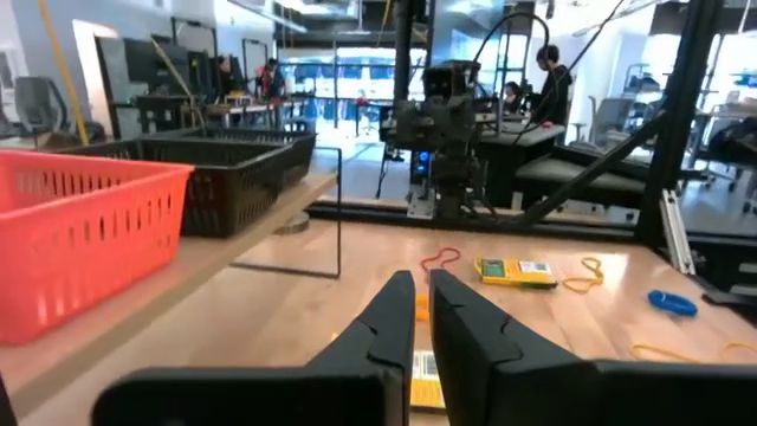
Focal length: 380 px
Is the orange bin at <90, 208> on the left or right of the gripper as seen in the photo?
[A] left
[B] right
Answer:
[A]
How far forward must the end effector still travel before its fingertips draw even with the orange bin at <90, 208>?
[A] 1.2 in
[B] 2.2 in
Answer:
[B]
